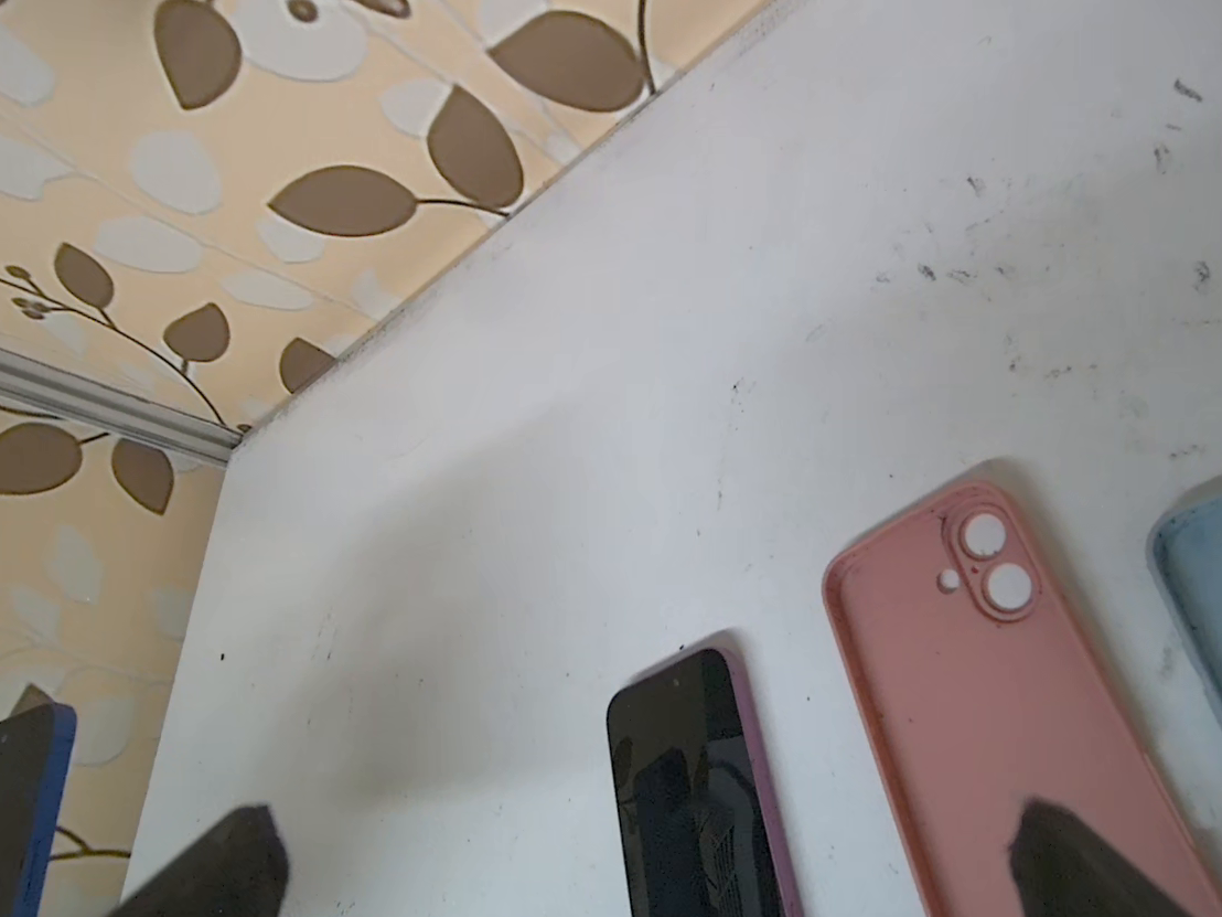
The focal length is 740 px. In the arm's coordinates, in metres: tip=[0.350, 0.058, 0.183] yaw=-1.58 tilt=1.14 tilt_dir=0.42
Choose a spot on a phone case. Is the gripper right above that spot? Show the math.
Phone case: at (990, 710)
Going straight down, the gripper lands at: (1053, 869)
Gap right in the image ≈ -0.007 m
Gap up in the image ≈ 0.040 m
Image right, in the arm's axes = (cos(yaw), sin(yaw)) = (cos(-1.58), sin(-1.58)) = (-0.009, -1.000)
Image up, in the arm's axes = (-sin(yaw), cos(yaw)) = (1.000, -0.009)
Move = gap right × image right + gap up × image up = -0.007 × (-0.009, -1.000) + 0.040 × (1.000, -0.009) = (0.040, 0.007) m
Target = tip + move = (0.350, 0.058) + (0.040, 0.007) = (0.390, 0.065) m
Length of the move = √(0.040² + 0.007²) = 0.041 m
Lined up (within 0.02 m)? 0.041 ≥ 0.02, so no
